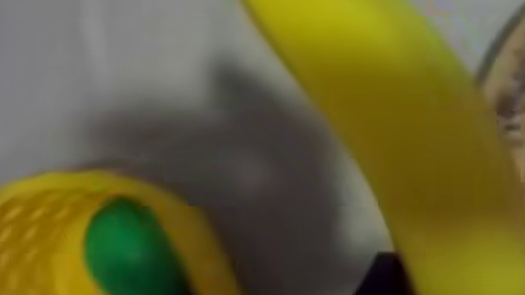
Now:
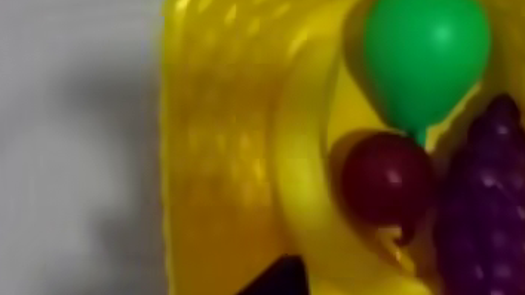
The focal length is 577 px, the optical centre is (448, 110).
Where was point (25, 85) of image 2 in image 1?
out of view
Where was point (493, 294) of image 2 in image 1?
out of view
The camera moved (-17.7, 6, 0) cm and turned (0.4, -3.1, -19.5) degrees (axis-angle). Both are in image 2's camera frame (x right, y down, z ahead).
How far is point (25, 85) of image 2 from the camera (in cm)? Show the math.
Match in image 1: out of view, so can't triangulate
Estimated depth ≈ 32.1 cm
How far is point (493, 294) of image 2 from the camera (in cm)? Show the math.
Match in image 1: out of view, so can't triangulate
Estimated depth ≈ 26.1 cm
